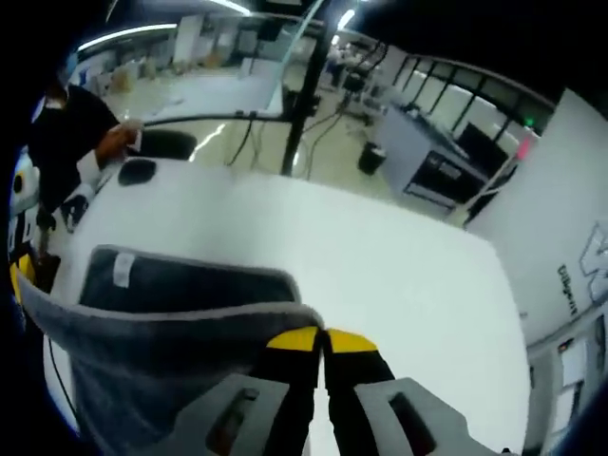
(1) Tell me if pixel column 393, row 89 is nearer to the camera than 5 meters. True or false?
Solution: true
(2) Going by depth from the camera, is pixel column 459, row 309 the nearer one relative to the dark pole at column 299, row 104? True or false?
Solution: true
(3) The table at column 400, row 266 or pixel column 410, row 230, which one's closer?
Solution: the table at column 400, row 266
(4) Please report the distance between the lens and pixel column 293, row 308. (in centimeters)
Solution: 11.9 centimeters
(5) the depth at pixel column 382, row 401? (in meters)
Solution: 0.043 meters
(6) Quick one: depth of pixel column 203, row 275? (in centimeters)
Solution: 21.6 centimeters
